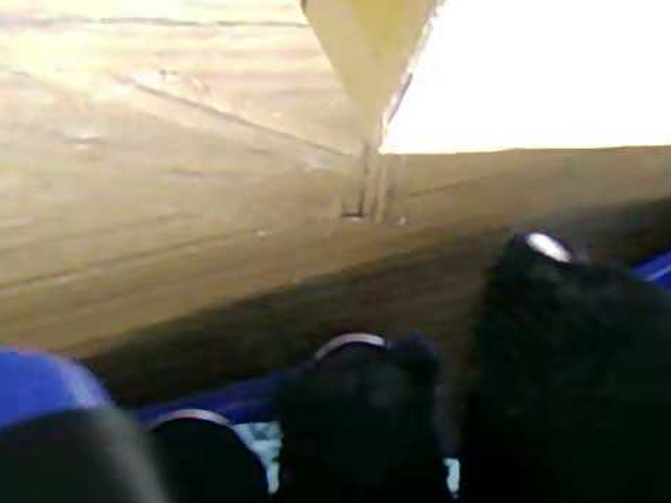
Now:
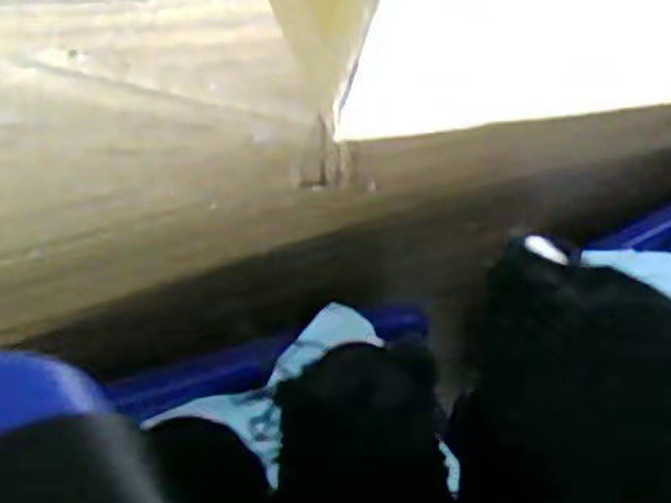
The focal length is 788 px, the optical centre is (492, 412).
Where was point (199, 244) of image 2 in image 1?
[243, 270]
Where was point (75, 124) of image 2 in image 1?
[153, 142]
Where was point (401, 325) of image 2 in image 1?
hidden
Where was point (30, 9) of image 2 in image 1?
[134, 29]
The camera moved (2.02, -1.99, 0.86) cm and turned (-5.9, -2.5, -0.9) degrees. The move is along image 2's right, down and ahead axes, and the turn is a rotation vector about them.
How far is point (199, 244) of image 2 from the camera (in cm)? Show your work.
Same point in image 1: (243, 270)
Lens distortion: small
Without the rotation = (243, 270) rotated by (5.9, 2.5, 0.9) degrees = (278, 183)
Parallax in x = 278 - 199 = 79 px
Pixels from centre = 278 - 492 = -214 px
Depth = (focal length * move right - pixels from centre * move ahead) / parallax = (788 * 2.02 - (-214) * 0.86) / 79 = (1591.76 - (-184.04)) / 79 = 1775.8 / 79 = 22.5 cm
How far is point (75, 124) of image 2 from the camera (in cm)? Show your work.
Same point in image 1: (153, 142)
Lens distortion: small
Without the rotation = (153, 142) rotated by (5.9, 2.5, 0.9) degrees = (185, 48)
Parallax in x = 185 - 75 = 110 px
Pixels from centre = 185 - 492 = -307 px
Depth = (focal length * move right - pixels from centre * move ahead) / parallax = (788 * 2.02 - (-307) * 0.86) / 110 = (1591.76 - (-264.02)) / 110 = 1855.78 / 110 = 16.9 cm
